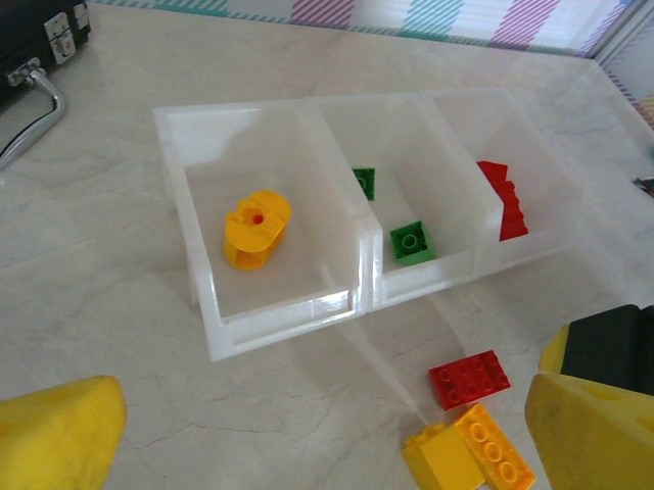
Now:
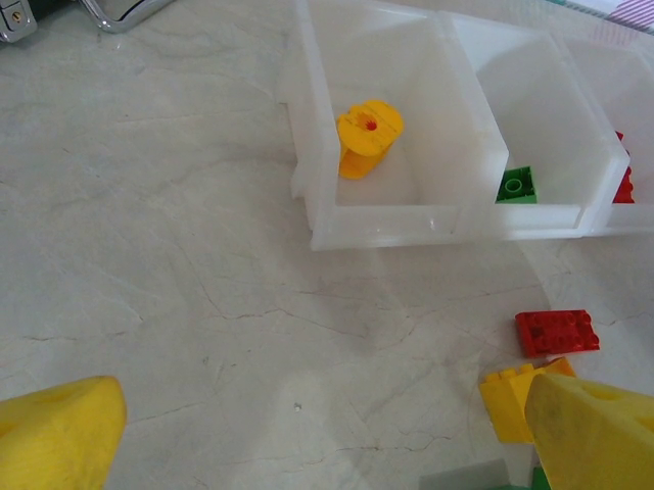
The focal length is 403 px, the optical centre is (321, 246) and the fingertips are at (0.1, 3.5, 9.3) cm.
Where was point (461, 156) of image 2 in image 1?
[343, 238]
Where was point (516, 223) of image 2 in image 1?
[412, 283]
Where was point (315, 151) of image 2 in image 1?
[193, 273]
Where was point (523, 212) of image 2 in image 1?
[417, 272]
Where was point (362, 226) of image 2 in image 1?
[255, 328]
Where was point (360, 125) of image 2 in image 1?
[246, 221]
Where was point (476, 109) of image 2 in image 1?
[347, 192]
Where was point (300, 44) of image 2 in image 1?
[167, 169]
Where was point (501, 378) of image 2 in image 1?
[416, 444]
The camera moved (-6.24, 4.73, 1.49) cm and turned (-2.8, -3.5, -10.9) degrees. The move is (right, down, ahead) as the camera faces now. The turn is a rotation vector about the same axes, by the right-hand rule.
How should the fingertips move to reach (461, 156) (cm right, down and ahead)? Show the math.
Same point in image 1: (343, 238)
Lens distortion: small
Corrected for the turn = (343, 238) rotated by (2.8, 3.5, 10.9) degrees = (371, 225)
Disparity in x = 371 - 461 = -90 px
Pixels from centre = 371 - 321 = 50 px
Depth = (focal length * move right - pixels from centre * move ahead) / disparity = (403 * (-6.24) - 50 * 1.49) / (-90) = (-2514.72 - 74.5) / (-90) = -2589.22 / (-90) = 28.8 cm
Right of the camera = (x - centre x) * depth / focal length = (461 - 321) * 28.8 / 403 = 10.0 cm
Down from the camera = (y - centre y) * depth / focal length = (156 - 246) * 28.8 / 403 = -6.4 cm
Offset = (right, down, depth) - fingertips = (10.0, -6.4, 28.8) - (0.1, 3.5, 9.3) = (9.9, -9.9, 19.5) cm
Between the fingers? no
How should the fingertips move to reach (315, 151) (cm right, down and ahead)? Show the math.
Same point in image 1: (193, 273)
Lens distortion: small
Corrected for the turn = (193, 273) rotated by (2.8, 3.5, 10.9) degrees = (219, 231)
Disparity in x = 219 - 315 = -96 px
Pixels from centre = 219 - 321 = -102 px
Depth = (focal length * move right - pixels from centre * move ahead) / disparity = (403 * (-6.24) - (-102) * 1.49) / (-96) = (-2514.72 - (-151.98)) / (-96) = -2362.74 / (-96) = 24.6 cm
Right of the camera = (x - centre x) * depth / focal length = (315 - 321) * 24.6 / 403 = -0.4 cm
Down from the camera = (y - centre y) * depth / focal length = (151 - 246) * 24.6 / 403 = -5.8 cm
Offset = (right, down, depth) - fingertips = (-0.4, -5.8, 24.6) - (0.1, 3.5, 9.3) = (-0.5, -9.3, 15.3) cm
Between the fingers? no
